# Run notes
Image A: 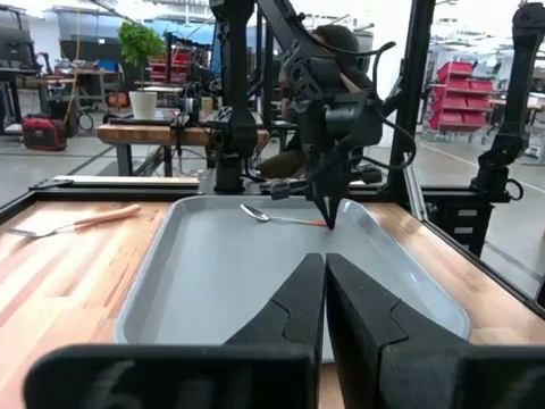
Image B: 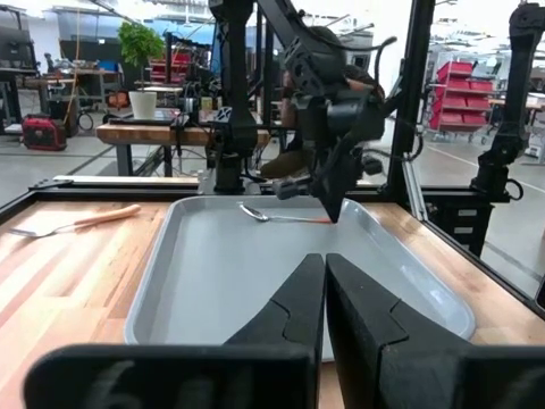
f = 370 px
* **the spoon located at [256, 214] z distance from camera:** 68.5 centimetres
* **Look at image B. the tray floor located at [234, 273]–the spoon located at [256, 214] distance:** 20.6 centimetres
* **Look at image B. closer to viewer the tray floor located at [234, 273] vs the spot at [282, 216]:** The tray floor located at [234, 273]
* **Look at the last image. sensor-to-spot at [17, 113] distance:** 498.7 centimetres
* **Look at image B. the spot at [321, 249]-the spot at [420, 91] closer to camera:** The spot at [321, 249]
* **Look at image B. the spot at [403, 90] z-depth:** 73.1 centimetres
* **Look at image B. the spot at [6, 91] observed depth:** 486.7 centimetres
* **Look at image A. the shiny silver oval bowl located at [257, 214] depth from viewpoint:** 68.6 centimetres
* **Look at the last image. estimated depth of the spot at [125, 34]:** 182.3 centimetres
